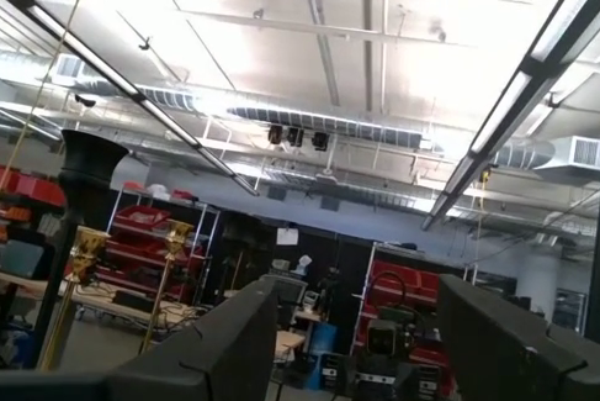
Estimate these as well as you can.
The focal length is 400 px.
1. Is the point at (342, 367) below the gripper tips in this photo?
Yes.
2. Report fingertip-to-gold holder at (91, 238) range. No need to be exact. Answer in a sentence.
Right now, the gold holder at (91, 238) is 0.31 metres from the gripper tips.
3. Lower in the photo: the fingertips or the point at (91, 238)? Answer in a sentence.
The fingertips are lower in the photo.
